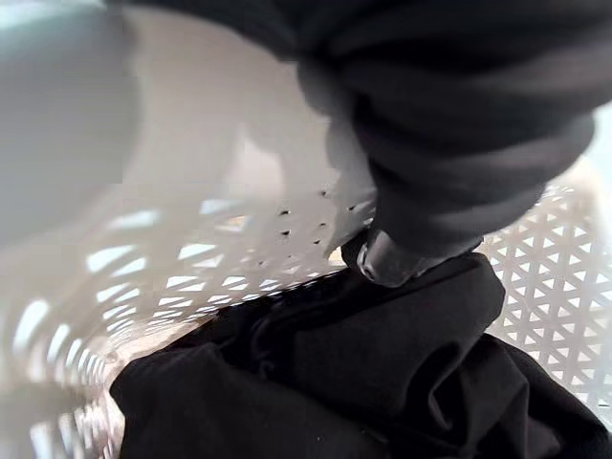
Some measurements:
Q1. How far into the scene is point (513, 254), counting from the camera? Measure in mm. Number only.
A1. 205

Q2. What's the distance from my viewpoint to the black garment located at (363, 373)? Measure in mm. Number only.
A2. 111

Q3. camera to point (600, 382) distance pls
Measure in mm. Number only.
A3. 160

Q4. which is deeper point (587, 274) or point (296, 165)
A4. point (587, 274)

